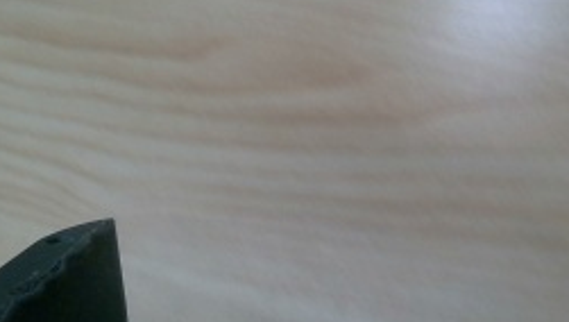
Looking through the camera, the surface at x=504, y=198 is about 0.136m away.
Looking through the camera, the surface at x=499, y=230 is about 0.130m away.
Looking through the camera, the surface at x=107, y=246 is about 0.084m away.
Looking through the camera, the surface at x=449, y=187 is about 0.140m away.
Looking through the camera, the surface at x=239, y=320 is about 0.123m away.
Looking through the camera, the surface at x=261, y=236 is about 0.136m away.
